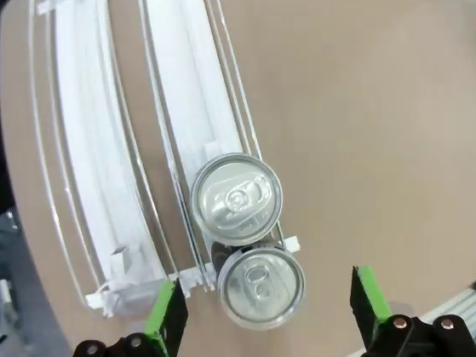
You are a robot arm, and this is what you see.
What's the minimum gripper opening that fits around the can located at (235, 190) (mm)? 55
